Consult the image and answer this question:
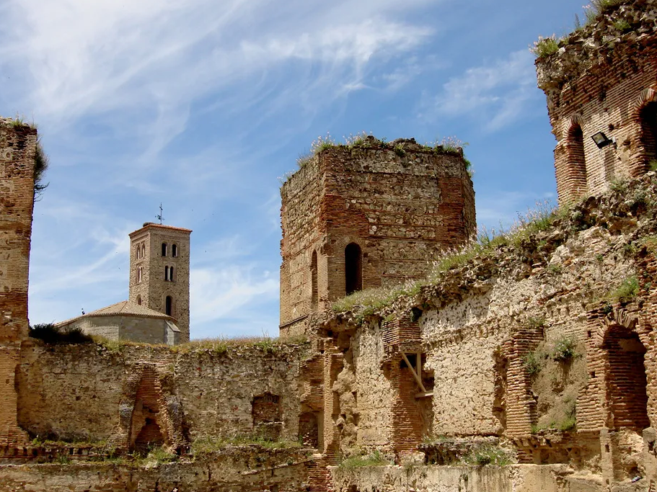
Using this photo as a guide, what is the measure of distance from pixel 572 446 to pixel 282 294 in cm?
1466

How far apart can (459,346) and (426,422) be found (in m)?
1.97

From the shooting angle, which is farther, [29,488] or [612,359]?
[29,488]

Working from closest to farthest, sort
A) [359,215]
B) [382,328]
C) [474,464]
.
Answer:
[474,464], [382,328], [359,215]

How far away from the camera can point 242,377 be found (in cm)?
2185

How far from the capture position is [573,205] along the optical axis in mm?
13667

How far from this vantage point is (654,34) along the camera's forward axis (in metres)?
14.4

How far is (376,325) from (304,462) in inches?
149

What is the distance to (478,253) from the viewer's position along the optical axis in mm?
15801

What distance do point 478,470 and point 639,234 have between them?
14.5 ft

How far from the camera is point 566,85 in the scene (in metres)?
16.5

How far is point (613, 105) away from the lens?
1557 centimetres

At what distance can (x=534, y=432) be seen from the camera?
13.3 meters

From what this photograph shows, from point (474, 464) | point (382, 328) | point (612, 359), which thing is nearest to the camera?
point (612, 359)

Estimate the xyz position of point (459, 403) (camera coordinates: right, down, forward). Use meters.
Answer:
(2.18, 2.63, 15.78)

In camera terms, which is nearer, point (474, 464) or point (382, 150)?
point (474, 464)

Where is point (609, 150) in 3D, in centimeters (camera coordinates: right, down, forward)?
(464, -159, 1563)

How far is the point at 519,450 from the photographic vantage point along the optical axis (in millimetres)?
13601

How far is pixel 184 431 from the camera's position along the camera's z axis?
20.9 m

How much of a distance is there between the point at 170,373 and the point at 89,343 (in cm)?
195

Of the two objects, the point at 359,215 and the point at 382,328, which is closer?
the point at 382,328

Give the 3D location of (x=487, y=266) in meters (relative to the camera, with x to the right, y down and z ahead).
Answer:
(2.59, 0.34, 15.45)

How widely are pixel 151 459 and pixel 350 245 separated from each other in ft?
24.7
